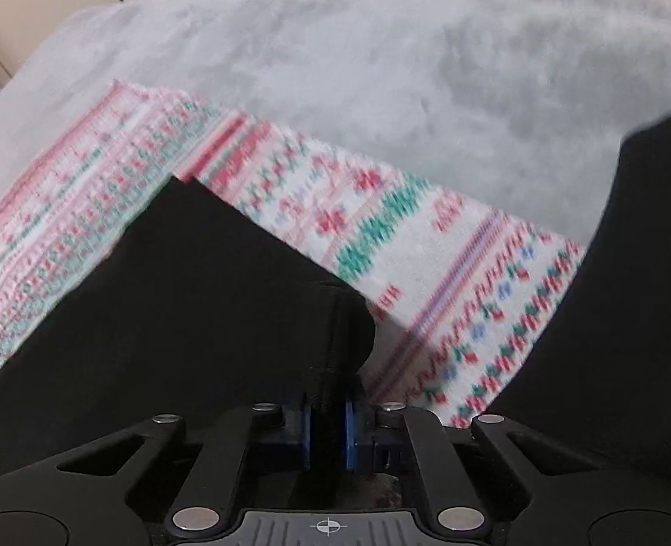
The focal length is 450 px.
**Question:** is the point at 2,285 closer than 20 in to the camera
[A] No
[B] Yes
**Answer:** [B]

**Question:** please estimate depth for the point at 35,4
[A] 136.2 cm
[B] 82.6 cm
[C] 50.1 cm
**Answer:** [A]

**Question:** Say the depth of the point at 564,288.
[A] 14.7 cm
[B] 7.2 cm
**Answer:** [A]

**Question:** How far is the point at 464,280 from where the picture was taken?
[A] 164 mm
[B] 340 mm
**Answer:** [A]

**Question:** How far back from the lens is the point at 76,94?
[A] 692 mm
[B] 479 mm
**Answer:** [B]

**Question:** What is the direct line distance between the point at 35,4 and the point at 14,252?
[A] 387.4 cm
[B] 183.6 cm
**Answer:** [B]

